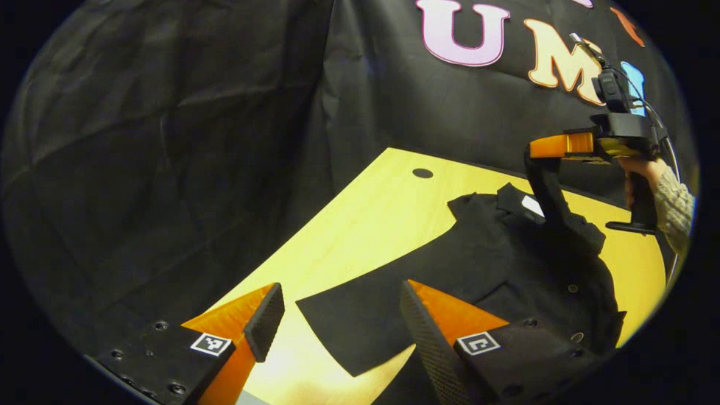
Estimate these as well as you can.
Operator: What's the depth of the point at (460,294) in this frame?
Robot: 0.246 m or so.
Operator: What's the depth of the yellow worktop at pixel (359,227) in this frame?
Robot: 0.357 m or so.
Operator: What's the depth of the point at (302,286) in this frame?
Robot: 0.257 m or so.
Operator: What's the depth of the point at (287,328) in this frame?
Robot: 0.206 m or so.
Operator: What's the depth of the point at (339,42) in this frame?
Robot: 0.639 m or so.
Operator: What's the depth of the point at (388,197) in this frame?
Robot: 0.429 m or so.
